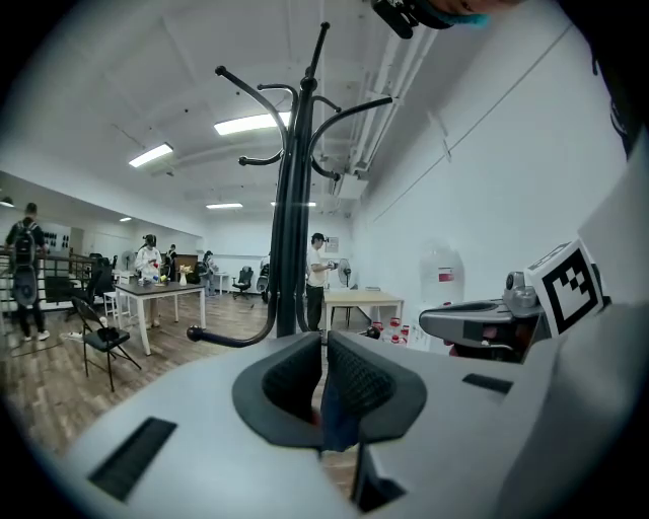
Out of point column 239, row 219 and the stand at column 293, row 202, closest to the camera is the stand at column 293, row 202.
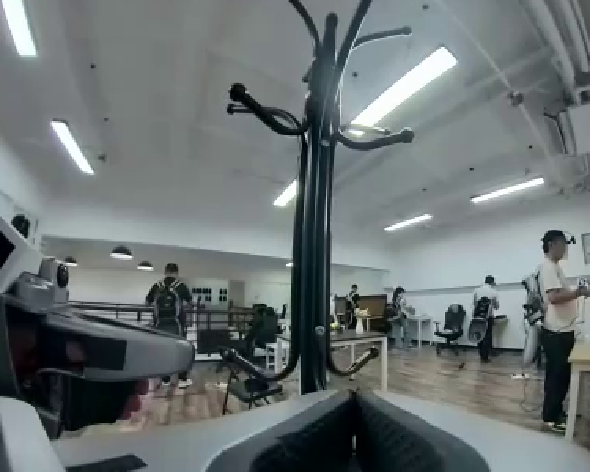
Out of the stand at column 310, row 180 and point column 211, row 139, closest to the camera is the stand at column 310, row 180.
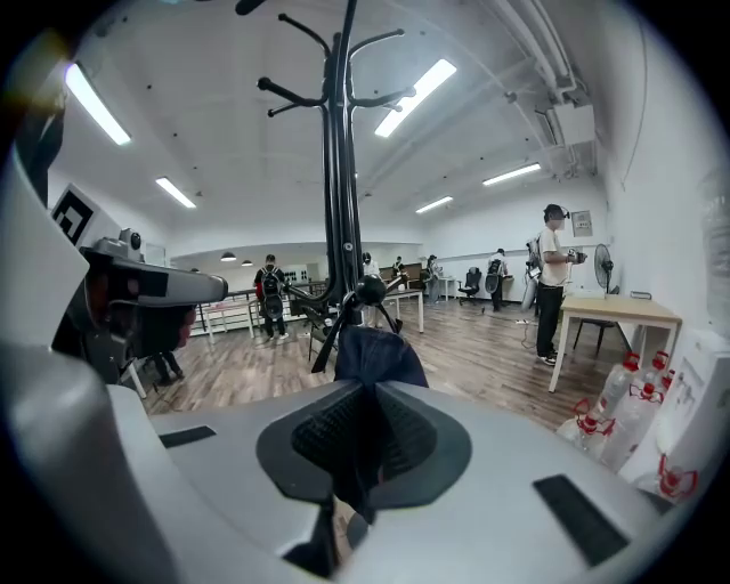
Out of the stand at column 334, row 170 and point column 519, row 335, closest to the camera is the stand at column 334, row 170.
